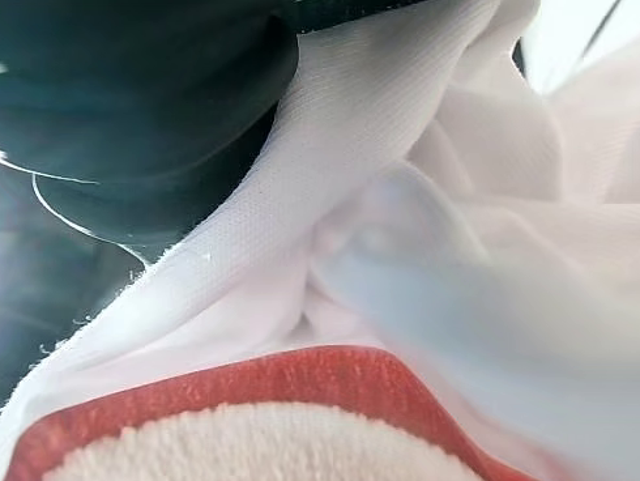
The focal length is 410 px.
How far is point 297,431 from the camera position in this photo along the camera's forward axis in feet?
0.210

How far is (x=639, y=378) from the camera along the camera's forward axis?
3.53 inches

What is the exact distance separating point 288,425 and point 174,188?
0.042 m

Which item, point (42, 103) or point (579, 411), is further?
point (579, 411)

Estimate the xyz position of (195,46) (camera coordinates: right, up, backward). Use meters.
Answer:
(-0.019, 0.030, -0.066)

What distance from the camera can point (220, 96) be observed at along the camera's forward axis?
0.068m

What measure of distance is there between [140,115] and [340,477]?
0.071 metres

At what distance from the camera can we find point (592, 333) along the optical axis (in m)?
0.089

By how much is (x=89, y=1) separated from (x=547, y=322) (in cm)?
9.3

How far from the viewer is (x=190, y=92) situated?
6.9 cm

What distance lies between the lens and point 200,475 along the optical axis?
68mm

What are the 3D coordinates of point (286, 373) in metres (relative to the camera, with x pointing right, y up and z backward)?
(-0.005, -0.021, -0.065)

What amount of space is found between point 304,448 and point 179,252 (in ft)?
0.124

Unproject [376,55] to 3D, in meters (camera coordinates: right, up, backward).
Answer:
(0.009, 0.029, -0.067)

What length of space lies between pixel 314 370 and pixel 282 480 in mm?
25

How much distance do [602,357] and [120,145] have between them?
10.2cm

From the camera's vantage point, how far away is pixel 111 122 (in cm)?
6.7

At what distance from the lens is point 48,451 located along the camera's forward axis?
7.1 centimetres

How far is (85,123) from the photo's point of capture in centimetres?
6.5

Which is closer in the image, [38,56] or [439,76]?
[38,56]
